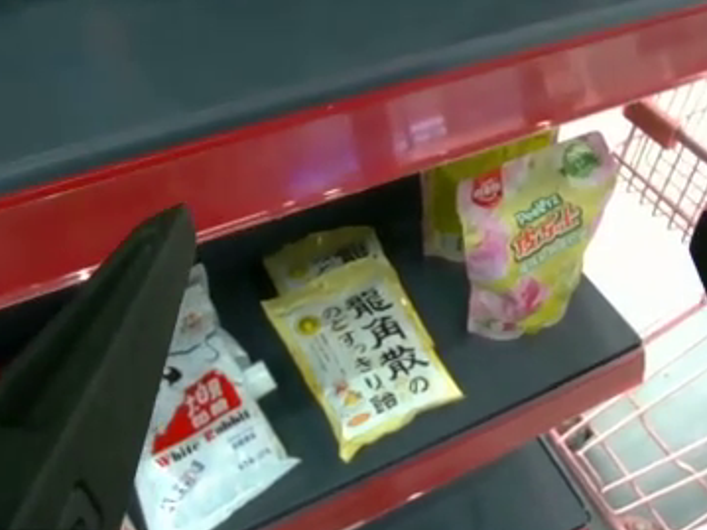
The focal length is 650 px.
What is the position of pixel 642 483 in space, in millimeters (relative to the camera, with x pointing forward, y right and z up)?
(1053, 487, -368)

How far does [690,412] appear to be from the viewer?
3.814 feet

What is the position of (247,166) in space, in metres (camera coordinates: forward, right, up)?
(0.270, -0.043, 0.040)

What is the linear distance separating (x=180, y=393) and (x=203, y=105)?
388 millimetres

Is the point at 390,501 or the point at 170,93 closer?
the point at 170,93

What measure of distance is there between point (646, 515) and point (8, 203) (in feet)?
3.456

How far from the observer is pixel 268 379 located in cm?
62.5

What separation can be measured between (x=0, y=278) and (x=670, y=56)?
1.082 feet

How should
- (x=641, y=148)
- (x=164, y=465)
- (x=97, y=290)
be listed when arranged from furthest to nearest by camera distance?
(x=641, y=148) → (x=164, y=465) → (x=97, y=290)

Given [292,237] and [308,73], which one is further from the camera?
[292,237]

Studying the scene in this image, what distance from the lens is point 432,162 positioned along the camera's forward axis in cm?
29.9

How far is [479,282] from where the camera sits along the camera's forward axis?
0.619 m

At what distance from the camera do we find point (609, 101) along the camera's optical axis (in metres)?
0.326

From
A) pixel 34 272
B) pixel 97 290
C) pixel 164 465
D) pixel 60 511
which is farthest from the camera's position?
pixel 164 465

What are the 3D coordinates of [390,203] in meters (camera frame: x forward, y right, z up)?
(0.772, 0.046, 0.072)

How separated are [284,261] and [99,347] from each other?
64.6 cm

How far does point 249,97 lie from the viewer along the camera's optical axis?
26.9 centimetres

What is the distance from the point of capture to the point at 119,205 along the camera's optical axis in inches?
10.21

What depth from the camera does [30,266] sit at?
10.07 inches

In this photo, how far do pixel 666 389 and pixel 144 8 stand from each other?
1.171 meters

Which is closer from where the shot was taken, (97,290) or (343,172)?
(97,290)

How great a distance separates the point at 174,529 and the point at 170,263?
502 millimetres

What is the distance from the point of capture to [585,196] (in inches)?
23.54
